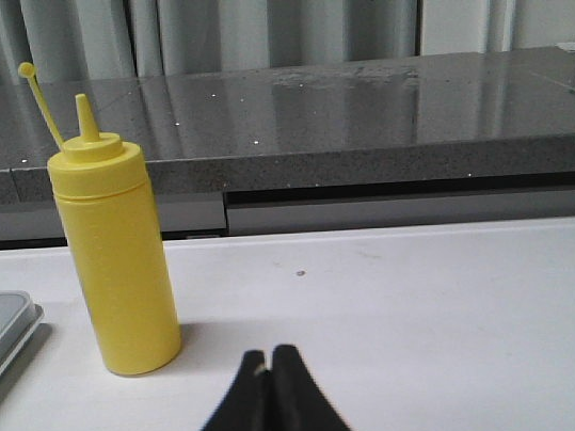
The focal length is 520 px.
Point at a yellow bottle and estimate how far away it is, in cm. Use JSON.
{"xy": [98, 173], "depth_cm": 32.6}
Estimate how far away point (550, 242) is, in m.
0.528
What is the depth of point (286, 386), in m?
0.093
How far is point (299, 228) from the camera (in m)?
0.610
